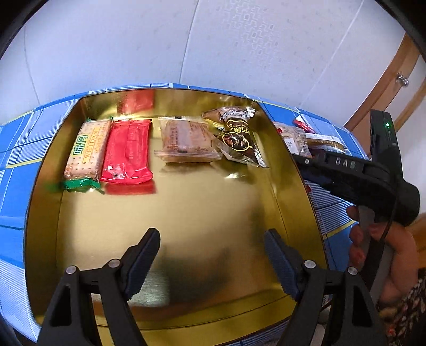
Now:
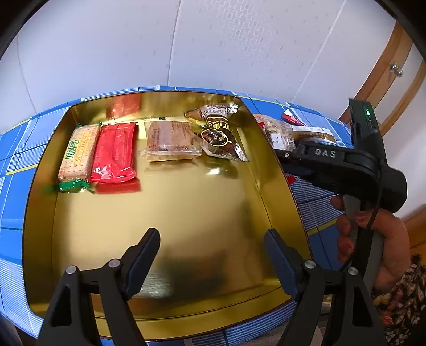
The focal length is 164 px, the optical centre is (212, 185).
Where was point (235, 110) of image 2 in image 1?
[252, 114]
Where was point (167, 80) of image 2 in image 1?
[179, 78]
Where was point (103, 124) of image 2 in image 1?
[114, 119]
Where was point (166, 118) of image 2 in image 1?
[182, 118]
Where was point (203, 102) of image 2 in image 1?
[220, 103]
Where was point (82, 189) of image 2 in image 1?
[91, 189]
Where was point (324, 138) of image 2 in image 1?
[334, 147]
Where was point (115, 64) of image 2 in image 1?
[127, 57]
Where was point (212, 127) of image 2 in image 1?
[233, 130]
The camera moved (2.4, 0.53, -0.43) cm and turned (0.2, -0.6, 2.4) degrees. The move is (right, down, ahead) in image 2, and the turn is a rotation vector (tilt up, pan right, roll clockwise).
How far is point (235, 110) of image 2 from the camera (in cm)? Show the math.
In image 1: (252, 114)
Lens distortion: too large to triangulate
Depth ≈ 24.0 cm
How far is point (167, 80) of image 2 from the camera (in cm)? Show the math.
In image 1: (179, 78)
Lens distortion: too large to triangulate
Depth ≈ 31.4 cm
